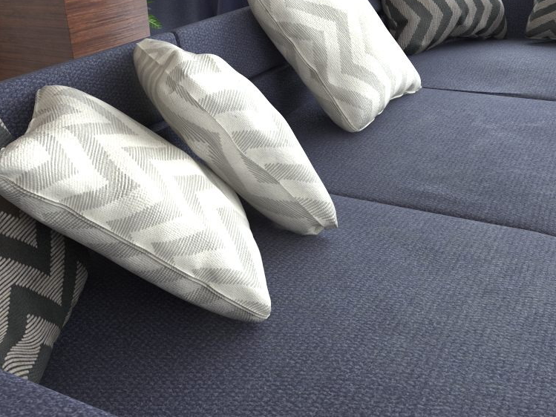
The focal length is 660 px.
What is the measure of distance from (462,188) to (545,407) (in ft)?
2.06

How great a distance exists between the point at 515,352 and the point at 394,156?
693 millimetres

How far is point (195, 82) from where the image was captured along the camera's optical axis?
96 cm

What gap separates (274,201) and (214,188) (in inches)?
5.9

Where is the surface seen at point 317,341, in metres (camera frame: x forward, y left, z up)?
(0.87, -0.05, -0.17)

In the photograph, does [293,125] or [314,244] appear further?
[293,125]

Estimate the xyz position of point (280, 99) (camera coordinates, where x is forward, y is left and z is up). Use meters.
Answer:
(1.76, -0.01, 0.29)

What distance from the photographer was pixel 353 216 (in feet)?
4.05

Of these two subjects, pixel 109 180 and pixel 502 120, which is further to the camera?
pixel 502 120

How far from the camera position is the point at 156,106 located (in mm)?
1084

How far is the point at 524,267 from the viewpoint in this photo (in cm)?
105

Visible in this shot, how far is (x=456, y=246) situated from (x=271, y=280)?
334 mm

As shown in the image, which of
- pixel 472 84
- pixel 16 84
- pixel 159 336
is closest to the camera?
pixel 159 336

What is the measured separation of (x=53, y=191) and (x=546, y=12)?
217cm

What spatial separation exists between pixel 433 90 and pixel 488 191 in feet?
2.43

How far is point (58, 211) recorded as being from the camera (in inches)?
30.6

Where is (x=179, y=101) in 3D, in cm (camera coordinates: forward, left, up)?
(97, 15, 16)

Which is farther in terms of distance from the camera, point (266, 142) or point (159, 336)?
point (266, 142)

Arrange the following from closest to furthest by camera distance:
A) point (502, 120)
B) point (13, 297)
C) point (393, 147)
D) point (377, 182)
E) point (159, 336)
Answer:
1. point (13, 297)
2. point (159, 336)
3. point (377, 182)
4. point (393, 147)
5. point (502, 120)

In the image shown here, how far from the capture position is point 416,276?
3.38 ft

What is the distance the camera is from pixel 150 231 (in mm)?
822

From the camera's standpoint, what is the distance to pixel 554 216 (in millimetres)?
1219

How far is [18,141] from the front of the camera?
0.78 m
